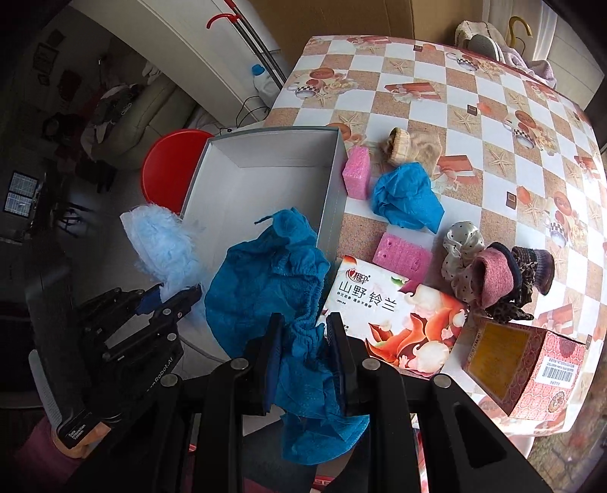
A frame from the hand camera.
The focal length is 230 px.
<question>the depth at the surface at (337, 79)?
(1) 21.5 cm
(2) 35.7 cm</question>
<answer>(2)</answer>
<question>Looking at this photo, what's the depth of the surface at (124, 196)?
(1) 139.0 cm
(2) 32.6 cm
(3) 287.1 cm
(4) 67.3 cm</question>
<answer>(1)</answer>
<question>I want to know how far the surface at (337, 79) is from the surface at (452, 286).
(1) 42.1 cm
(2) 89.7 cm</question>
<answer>(1)</answer>
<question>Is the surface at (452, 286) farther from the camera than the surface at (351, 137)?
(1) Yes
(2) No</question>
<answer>(2)</answer>
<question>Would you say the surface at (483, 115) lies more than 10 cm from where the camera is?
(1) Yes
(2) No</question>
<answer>(1)</answer>
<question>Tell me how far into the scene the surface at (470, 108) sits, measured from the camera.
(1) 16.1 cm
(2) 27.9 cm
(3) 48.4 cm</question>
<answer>(2)</answer>
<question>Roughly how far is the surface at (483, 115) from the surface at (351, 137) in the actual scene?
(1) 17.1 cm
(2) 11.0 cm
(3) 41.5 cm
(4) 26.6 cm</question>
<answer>(4)</answer>
